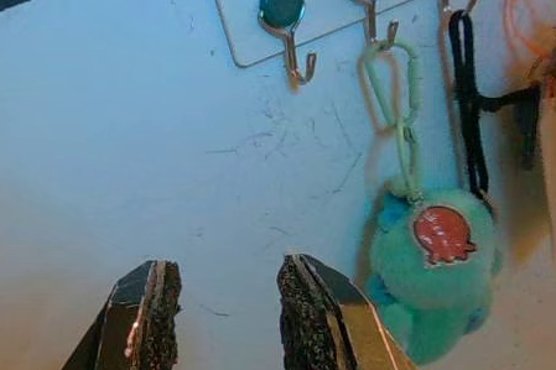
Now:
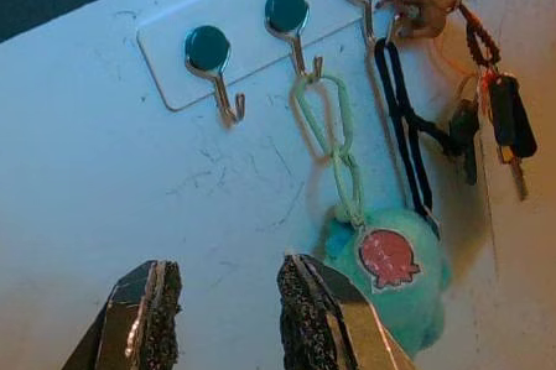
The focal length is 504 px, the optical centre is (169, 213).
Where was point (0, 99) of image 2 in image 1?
[73, 40]
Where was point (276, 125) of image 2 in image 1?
[341, 92]
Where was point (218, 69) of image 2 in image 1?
[290, 28]
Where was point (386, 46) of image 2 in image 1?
[462, 18]
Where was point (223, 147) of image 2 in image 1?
[286, 109]
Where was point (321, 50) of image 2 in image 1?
[396, 16]
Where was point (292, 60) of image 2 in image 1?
[365, 25]
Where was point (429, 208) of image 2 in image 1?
[484, 191]
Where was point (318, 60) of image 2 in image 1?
[394, 25]
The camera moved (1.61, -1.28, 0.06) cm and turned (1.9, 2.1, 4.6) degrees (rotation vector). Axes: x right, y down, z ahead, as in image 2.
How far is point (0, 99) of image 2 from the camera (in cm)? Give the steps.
In image 1: (73, 40)
Lens distortion: small
Without the rotation = (73, 40) rotated by (-1.9, -2.1, -4.6) degrees = (42, 66)
Parallax in x = 42 - 0 = 42 px
Pixels from centre = 42 - 169 = -127 px
Depth = (focal length · move right - pixels from centre · move ahead) / parallax = (504 · 1.61 - (-127) · 0.06) / 42 = (811.44 - (-7.62)) / 42 = 819.06 / 42 = 19.5 cm
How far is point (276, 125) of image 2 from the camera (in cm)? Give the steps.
In image 1: (341, 92)
Lens distortion: small
Without the rotation = (341, 92) rotated by (-1.9, -2.1, -4.6) degrees = (310, 98)
Parallax in x = 310 - 276 = 34 px
Pixels from centre = 310 - 169 = 141 px
Depth = (focal length · move right - pixels from centre · move ahead) / parallax = (504 · 1.61 - 141 · 0.06) / 34 = (811.44 - 8.46) / 34 = 802.98 / 34 = 23.6 cm
